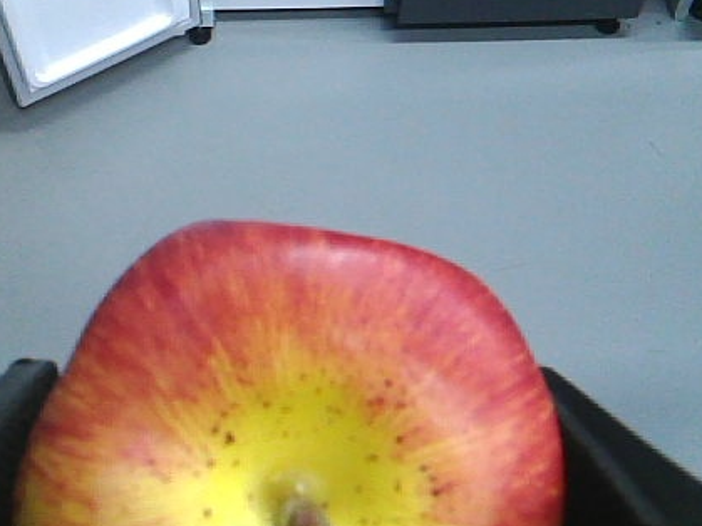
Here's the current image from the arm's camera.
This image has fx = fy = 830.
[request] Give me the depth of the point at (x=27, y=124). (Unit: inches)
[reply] Close to 57.5 in.
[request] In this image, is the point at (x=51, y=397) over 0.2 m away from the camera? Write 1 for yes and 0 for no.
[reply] 0
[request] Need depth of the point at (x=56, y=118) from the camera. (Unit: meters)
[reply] I'd estimate 1.472 m.
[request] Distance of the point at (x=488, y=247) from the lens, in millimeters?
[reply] The depth is 1378 mm.
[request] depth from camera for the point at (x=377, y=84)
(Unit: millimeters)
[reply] 1570 mm, roughly.
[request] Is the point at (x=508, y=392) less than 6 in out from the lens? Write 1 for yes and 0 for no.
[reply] 1
